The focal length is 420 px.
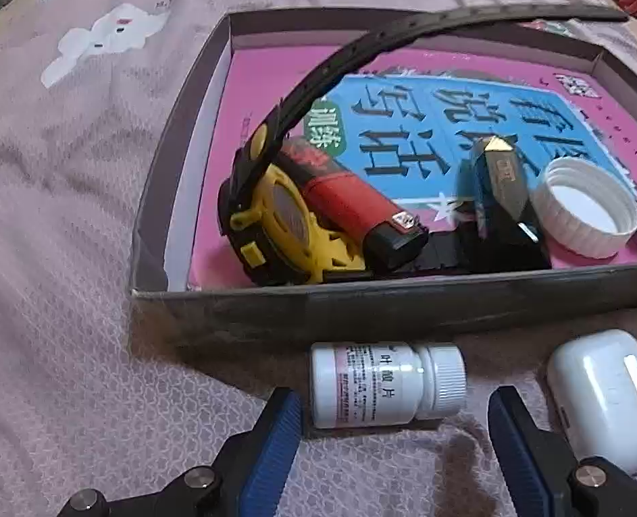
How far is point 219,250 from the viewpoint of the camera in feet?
0.50

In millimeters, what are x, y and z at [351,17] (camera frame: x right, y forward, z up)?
(15, 253, 167)

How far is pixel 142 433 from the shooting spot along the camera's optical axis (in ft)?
0.36

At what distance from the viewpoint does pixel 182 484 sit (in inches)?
2.92

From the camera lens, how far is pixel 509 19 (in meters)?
0.08

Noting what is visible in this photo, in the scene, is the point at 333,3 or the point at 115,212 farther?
the point at 333,3

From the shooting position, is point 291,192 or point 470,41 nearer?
point 291,192

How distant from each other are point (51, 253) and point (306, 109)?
130 mm

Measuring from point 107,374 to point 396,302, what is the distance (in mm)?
95

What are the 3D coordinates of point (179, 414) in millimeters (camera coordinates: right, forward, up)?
(-44, 115, -45)

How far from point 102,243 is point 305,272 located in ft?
0.30

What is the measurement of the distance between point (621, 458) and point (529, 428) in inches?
2.27

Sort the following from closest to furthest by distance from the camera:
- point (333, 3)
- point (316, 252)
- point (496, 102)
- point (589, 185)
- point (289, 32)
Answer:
point (316, 252)
point (589, 185)
point (496, 102)
point (289, 32)
point (333, 3)

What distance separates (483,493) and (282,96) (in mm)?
213

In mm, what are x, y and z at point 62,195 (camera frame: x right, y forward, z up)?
(-132, 182, 34)

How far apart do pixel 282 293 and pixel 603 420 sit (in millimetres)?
113

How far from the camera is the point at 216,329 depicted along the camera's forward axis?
0.12 m

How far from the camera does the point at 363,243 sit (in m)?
0.14

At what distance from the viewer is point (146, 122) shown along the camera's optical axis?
205 mm

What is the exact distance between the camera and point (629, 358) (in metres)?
0.12

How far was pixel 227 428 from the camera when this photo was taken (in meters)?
0.11

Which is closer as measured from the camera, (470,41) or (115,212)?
(115,212)

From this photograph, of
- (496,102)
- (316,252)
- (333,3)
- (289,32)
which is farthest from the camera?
(333,3)
